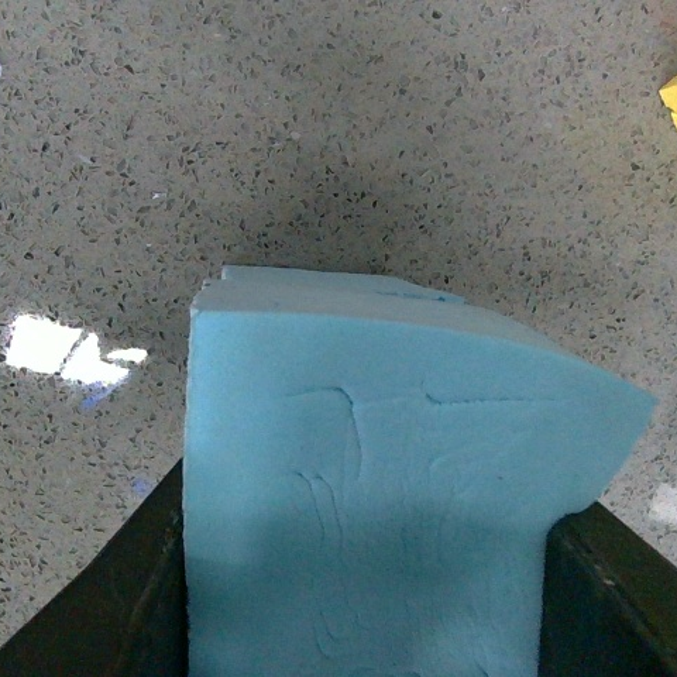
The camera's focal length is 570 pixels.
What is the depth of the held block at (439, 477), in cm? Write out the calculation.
Real size ≈ 5.6 cm
Opposite edges: (183, 470), (607, 483)
Size in pixels = √((607 - 183)² + (483 - 470)²) = 424 px
Distance from the camera = focal length × real size / size in pixels = 570 × 5.6 / 424 = 7.5 cm
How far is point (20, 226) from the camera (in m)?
0.17
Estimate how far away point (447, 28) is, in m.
0.18
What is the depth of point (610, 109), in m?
0.20
